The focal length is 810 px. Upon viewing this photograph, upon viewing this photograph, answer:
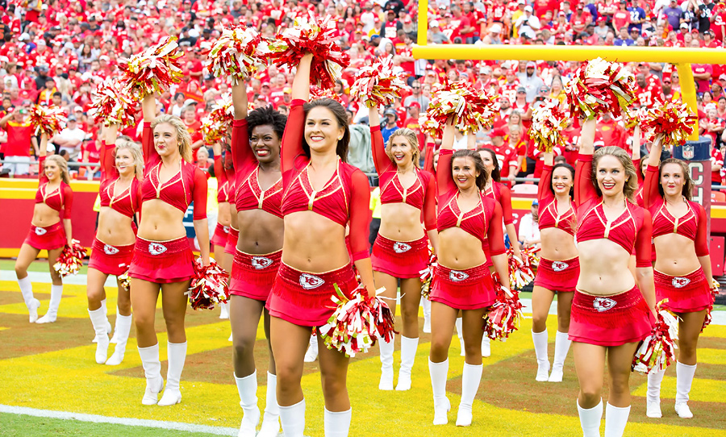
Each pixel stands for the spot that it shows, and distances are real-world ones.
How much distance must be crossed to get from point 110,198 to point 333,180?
166 inches

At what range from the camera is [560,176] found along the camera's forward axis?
24.1ft

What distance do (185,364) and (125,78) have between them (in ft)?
9.40

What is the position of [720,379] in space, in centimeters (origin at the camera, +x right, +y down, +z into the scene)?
(325, 146, 736)

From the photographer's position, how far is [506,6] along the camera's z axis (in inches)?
573

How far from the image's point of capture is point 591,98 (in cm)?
469

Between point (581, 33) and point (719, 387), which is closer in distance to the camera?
point (719, 387)

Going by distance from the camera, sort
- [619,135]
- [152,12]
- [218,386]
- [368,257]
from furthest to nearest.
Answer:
[152,12]
[619,135]
[218,386]
[368,257]

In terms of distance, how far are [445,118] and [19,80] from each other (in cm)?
1723

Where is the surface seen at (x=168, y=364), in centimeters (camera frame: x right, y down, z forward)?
(-146, 109, 608)

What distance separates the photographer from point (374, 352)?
8492 millimetres

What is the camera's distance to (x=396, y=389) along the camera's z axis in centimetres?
680

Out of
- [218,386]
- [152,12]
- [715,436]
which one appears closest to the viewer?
[715,436]

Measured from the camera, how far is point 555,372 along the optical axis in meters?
7.25

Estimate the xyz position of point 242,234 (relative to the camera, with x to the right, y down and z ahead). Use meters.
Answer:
(-0.78, 0.10, 5.20)

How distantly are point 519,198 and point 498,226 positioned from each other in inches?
279

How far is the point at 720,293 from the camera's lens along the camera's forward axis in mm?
11445

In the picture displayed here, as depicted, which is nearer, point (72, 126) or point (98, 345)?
point (98, 345)

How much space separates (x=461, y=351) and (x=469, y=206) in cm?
315

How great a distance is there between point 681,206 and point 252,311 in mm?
3361

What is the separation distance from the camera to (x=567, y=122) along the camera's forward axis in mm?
6398

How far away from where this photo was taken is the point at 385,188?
701 cm

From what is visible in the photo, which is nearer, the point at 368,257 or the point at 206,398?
the point at 368,257
